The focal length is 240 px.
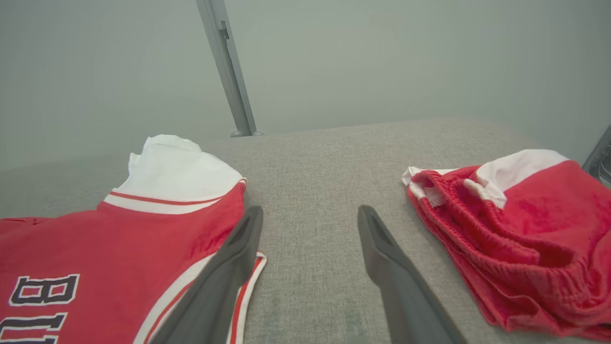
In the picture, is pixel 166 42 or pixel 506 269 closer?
pixel 506 269

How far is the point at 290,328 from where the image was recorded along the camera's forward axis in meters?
0.140

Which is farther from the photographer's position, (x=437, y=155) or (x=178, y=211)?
(x=437, y=155)

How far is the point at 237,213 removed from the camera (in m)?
0.189

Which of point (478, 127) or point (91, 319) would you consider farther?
point (478, 127)

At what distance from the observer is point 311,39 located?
20.72 inches

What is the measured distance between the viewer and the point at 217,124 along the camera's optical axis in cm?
67.9

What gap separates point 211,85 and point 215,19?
0.149m

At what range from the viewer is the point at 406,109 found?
0.621 metres

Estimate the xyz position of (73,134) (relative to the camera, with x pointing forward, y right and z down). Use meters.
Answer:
(0.697, -0.708, -0.171)

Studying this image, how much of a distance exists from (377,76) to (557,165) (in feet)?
1.548

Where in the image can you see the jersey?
(120, 239)

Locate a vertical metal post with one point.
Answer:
(229, 71)

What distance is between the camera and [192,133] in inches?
27.33

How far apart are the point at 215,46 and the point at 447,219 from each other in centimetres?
61.5

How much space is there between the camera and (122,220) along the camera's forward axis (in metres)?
0.208

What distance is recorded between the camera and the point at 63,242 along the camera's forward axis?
0.653 ft

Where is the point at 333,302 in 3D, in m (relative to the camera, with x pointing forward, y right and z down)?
(0.149, 0.019, 0.072)

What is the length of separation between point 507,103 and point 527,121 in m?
0.095
